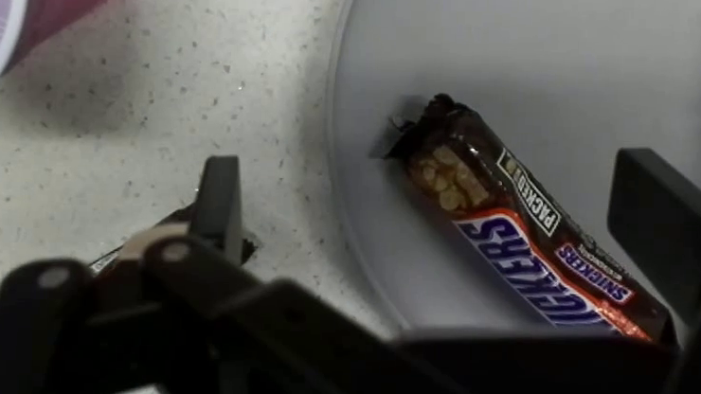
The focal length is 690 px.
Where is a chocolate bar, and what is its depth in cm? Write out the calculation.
Position in the image: (548, 259)
Endpoints: (497, 271), (561, 209)
Apparent span = sqrt((561 - 497)^2 + (271 - 209)^2) = 89 px
True span: about 3.4 cm
Distance = focal length * true span / apparent span = 690 * 3.4 / 89 = 26.4 cm
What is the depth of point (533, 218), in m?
0.250
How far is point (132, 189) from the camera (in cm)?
29.0
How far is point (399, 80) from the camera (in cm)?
26.1
